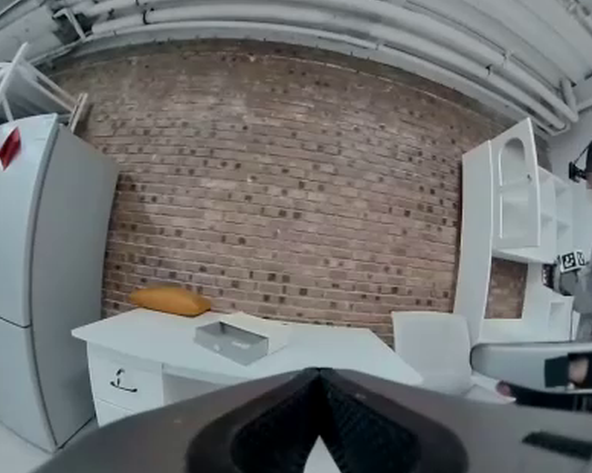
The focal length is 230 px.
Operator: What's the 3D distance the surface at (x=261, y=171) to the surface at (x=217, y=206) in feet? A rough figure will do. Answer in a sentence.
Robot: That's roughly 1 foot.
Operator: distance from camera to the surface at (x=310, y=318) in feet? A rough figure will do. Tell me briefly.
Robot: Roughly 4 feet from the viewpoint.
Operator: Estimate the true distance between the surface at (x=310, y=318) and the surface at (x=238, y=107). (Unit: feet) A rough figure will do. Tell me briefly.
Robot: roughly 4 feet
Operator: For this image, determine the depth of the surface at (x=156, y=194). (Unit: feet) A rough figure will do. Answer in a sentence.
Robot: Its depth is about 4 feet.
Operator: How far into the scene is the surface at (x=276, y=106), counting from the camera in feet? A rough figure will do. Tell me briefly.
Robot: 4 feet, roughly.
Operator: Depth reading at the surface at (x=261, y=171) in feet? A rough figure will do. Answer in a sentence.
Robot: The surface at (x=261, y=171) sits about 4 feet away.
Operator: Is it more than 2.2 feet from the camera to the surface at (x=238, y=107)? Yes or no?
Robot: Yes
